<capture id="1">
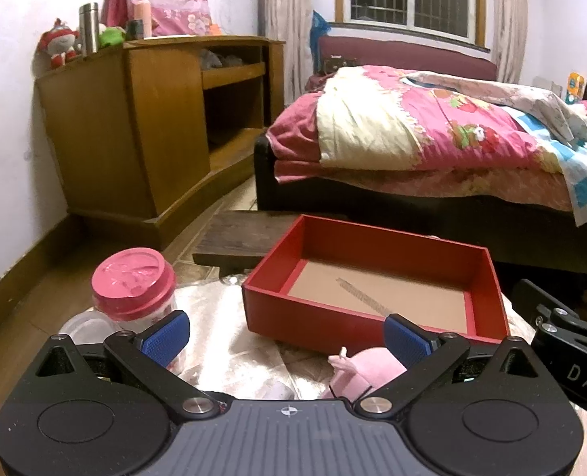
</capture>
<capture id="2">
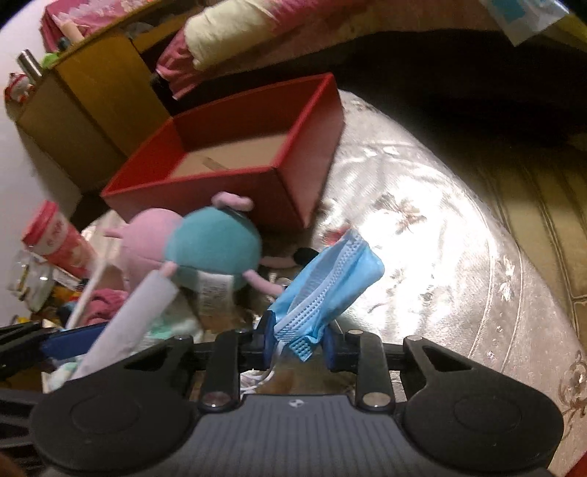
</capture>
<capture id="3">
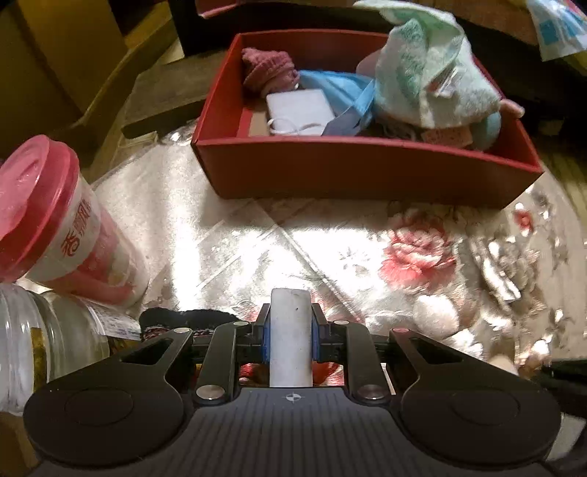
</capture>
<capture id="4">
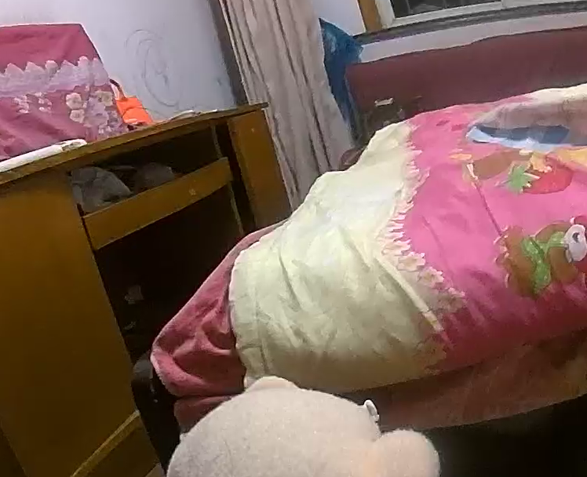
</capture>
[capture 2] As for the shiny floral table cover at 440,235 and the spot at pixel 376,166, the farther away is the spot at pixel 376,166.
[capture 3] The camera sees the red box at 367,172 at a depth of 18.7 cm.
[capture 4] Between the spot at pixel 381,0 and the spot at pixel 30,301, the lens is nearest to the spot at pixel 30,301.
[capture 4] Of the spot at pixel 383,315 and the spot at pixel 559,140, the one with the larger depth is the spot at pixel 559,140.
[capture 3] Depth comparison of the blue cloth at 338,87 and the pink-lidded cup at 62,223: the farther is the blue cloth.
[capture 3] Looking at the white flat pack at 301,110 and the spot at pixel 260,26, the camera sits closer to the white flat pack at 301,110.
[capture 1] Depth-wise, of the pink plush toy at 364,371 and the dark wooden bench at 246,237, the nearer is the pink plush toy.
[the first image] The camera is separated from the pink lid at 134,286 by 22.0 cm.
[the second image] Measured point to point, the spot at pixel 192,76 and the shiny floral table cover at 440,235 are 53.7 cm apart.
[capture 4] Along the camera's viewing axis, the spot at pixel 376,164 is 104.7 cm out.
